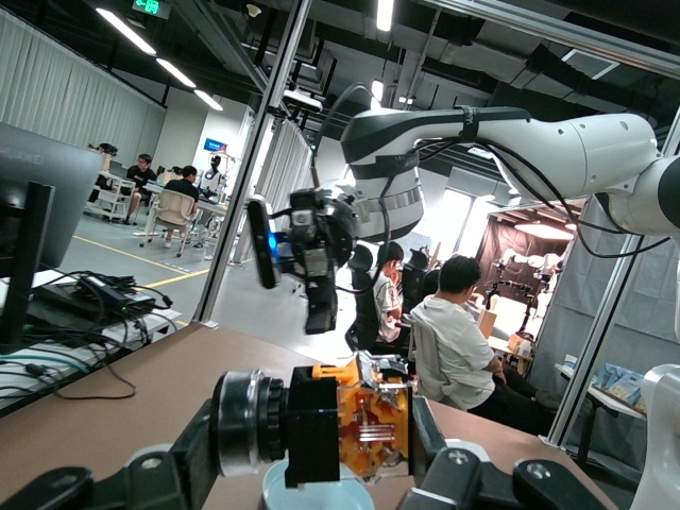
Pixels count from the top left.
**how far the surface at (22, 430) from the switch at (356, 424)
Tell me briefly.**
Best guess: 70.5 cm.

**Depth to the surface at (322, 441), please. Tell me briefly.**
Depth: 13.5 cm.

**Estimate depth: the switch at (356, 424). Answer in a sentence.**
I'd say 13.8 cm.

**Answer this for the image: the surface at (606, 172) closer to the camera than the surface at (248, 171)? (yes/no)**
Yes.

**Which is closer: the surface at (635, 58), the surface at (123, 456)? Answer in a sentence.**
The surface at (123, 456) is the nearer one.

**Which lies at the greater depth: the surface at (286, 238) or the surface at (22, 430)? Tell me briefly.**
The surface at (22, 430), I'd say.

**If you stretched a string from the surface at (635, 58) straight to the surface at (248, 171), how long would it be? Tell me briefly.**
Best guess: 117.1 cm.

